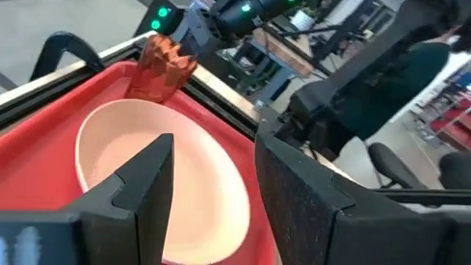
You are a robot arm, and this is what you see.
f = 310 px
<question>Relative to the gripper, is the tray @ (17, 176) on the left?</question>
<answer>Yep.</answer>
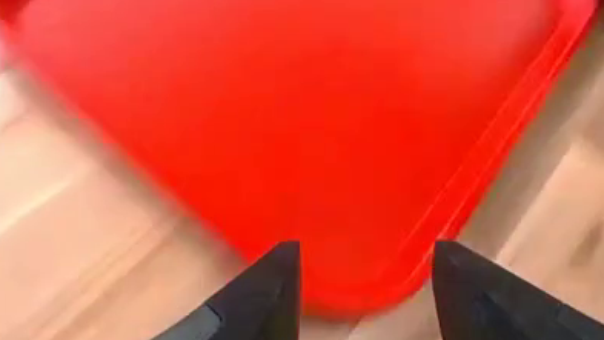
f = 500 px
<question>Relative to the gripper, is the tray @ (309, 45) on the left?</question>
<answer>Yep.</answer>
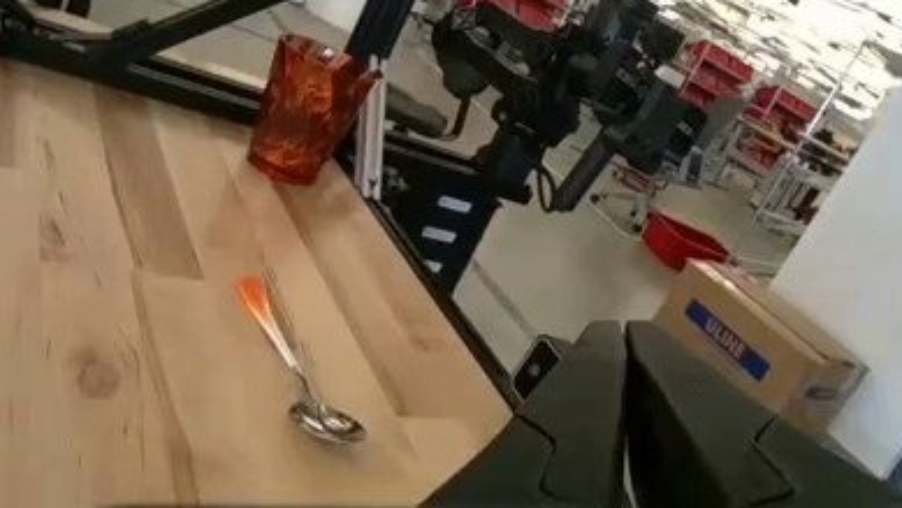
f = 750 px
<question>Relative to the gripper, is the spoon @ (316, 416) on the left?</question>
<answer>Yep.</answer>
